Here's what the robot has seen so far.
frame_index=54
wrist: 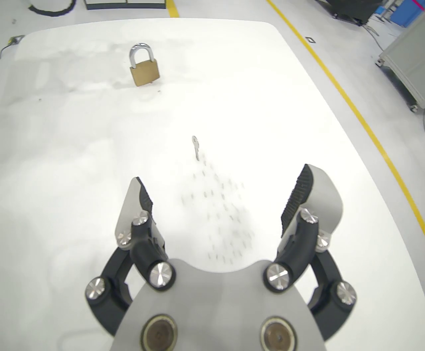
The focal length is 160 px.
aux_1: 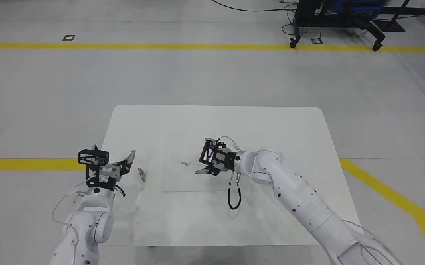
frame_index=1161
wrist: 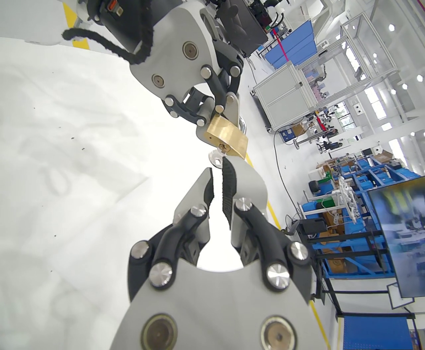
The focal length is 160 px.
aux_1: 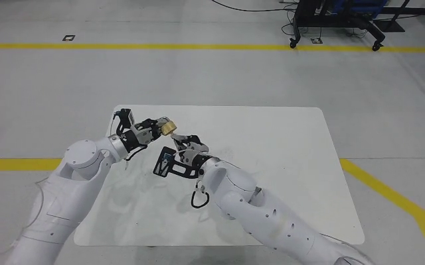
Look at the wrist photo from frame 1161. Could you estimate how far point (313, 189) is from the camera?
Approximately 3792 millimetres
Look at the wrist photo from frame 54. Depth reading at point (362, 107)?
Approximately 1543 millimetres
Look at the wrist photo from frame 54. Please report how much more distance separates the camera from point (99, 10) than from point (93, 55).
Approximately 1105 millimetres
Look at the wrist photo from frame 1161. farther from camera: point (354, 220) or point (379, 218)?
Point (354, 220)
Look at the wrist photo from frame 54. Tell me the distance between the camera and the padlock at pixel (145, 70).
Approximately 248 millimetres
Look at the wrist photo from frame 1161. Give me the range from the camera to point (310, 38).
Approximately 5207 millimetres
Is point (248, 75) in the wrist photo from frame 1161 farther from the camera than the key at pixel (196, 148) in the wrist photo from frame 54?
Yes
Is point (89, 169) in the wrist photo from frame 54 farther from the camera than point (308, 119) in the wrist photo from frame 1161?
No
